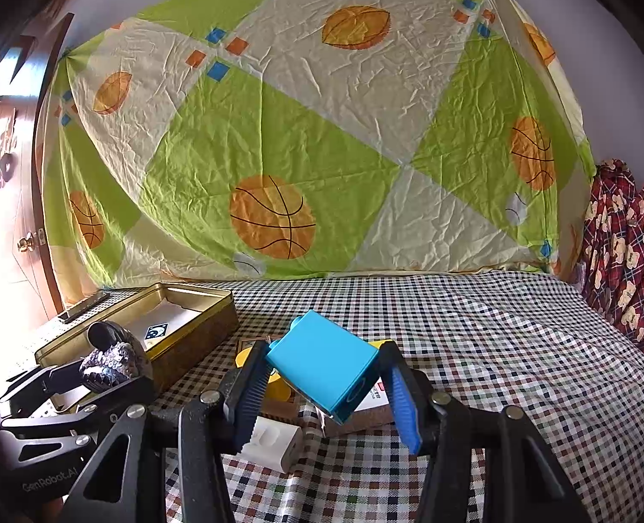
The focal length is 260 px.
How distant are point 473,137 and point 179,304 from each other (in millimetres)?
619

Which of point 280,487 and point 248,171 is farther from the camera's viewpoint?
point 248,171

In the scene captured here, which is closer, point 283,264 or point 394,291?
point 394,291

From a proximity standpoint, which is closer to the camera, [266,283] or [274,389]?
[274,389]

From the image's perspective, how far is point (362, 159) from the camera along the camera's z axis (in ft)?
1.37

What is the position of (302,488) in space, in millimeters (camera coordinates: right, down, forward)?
(-13, 147, 122)

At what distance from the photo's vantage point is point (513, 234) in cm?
42.7

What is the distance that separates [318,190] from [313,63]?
0.24 meters

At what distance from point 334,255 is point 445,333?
244mm

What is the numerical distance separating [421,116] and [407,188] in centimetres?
14.1

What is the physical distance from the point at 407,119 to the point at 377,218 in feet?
0.63

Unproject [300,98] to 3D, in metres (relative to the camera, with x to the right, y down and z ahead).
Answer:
(-0.038, -0.284, 0.390)

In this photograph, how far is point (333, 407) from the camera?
86 millimetres

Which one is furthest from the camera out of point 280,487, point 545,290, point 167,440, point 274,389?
point 545,290

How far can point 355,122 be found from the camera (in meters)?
0.40

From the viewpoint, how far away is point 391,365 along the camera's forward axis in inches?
3.74

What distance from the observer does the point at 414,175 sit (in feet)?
1.38

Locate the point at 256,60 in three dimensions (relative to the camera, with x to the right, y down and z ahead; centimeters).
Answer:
(-12.1, -37.5, 36.7)

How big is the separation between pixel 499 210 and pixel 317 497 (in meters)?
0.53

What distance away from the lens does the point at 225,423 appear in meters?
0.07

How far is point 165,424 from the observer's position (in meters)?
0.06

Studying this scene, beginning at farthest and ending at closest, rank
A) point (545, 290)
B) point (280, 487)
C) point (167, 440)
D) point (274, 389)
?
point (545, 290)
point (274, 389)
point (280, 487)
point (167, 440)

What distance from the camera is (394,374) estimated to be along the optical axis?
0.09 metres
